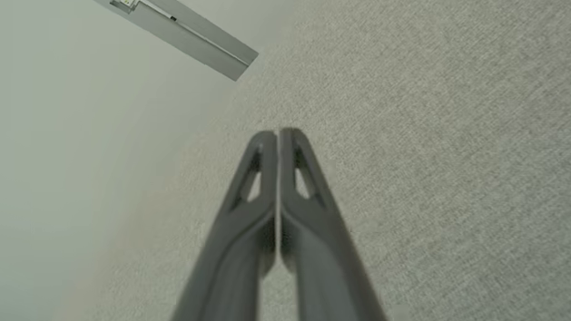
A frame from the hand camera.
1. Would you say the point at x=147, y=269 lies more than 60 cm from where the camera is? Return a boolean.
false
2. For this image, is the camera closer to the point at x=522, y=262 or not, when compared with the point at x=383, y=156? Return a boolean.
true
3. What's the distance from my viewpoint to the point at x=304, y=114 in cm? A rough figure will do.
approx. 31 cm
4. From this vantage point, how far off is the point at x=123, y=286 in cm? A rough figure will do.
approx. 44 cm
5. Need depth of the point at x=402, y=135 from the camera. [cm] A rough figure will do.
approx. 23 cm
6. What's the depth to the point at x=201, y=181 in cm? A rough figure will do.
approx. 40 cm
